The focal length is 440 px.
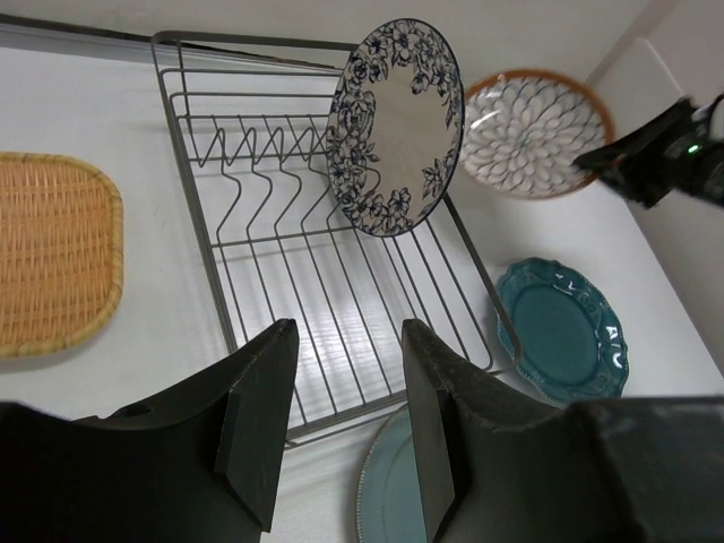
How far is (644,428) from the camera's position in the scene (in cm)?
3.3

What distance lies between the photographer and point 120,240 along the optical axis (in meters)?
0.40

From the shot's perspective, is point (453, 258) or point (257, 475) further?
point (453, 258)

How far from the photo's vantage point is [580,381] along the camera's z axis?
0.54 meters

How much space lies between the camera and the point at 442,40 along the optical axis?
376 mm

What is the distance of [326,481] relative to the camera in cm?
39.5

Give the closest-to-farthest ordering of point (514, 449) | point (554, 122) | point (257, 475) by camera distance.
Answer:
1. point (514, 449)
2. point (257, 475)
3. point (554, 122)

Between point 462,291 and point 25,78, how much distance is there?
53.6 centimetres

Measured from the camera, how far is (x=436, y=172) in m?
0.42

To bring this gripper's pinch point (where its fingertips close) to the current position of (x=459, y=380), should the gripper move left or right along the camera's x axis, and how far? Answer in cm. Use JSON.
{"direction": "right", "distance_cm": 2.5}

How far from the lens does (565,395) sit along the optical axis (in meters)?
0.51

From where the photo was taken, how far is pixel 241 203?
489 mm

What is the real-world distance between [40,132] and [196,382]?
489 millimetres

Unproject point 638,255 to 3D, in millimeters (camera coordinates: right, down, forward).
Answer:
(444, -37, 713)

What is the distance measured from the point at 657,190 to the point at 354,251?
0.34 m

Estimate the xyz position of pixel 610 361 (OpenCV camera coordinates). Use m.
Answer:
(0.316, 0.108, 0.566)

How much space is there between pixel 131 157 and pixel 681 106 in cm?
56.8

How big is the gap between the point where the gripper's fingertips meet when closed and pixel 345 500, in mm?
305

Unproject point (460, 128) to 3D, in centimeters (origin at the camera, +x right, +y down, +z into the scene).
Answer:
(8.4, -13.1, 38.7)

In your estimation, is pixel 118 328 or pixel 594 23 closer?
pixel 118 328

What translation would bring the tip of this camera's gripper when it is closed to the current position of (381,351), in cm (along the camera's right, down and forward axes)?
(2.3, 6.1, 32.0)

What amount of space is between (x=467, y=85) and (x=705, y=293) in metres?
0.52

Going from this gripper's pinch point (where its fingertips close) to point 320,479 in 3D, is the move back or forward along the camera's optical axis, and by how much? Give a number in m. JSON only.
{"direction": "forward", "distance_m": 0.245}

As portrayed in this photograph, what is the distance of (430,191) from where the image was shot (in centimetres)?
42.1

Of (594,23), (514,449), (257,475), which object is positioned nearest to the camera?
(514,449)

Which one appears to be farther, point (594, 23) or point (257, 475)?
point (594, 23)

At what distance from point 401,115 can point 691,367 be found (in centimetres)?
56.2
